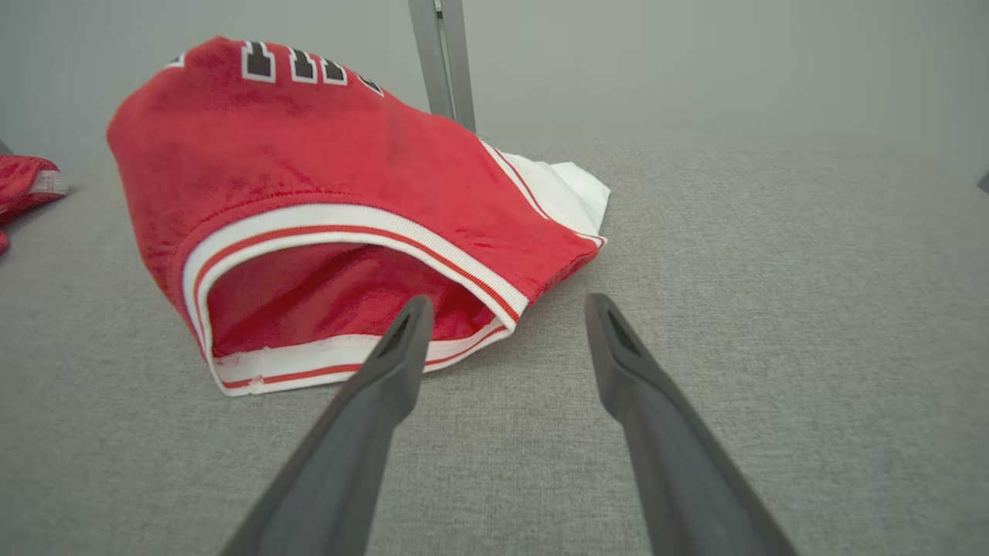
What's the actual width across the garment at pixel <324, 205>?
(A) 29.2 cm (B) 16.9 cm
(B) 16.9 cm
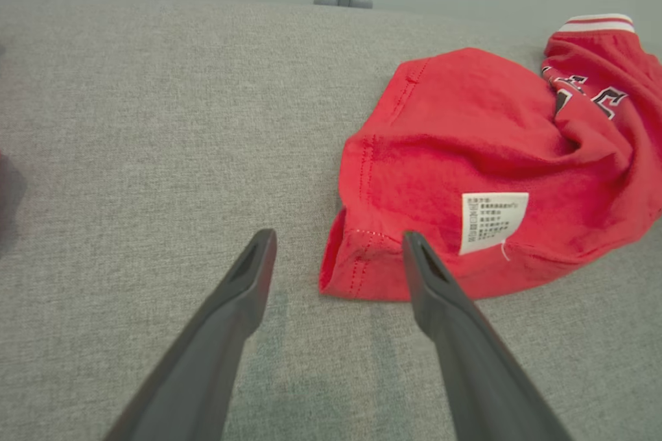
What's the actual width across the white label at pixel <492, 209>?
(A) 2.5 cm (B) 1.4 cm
(A) 2.5 cm
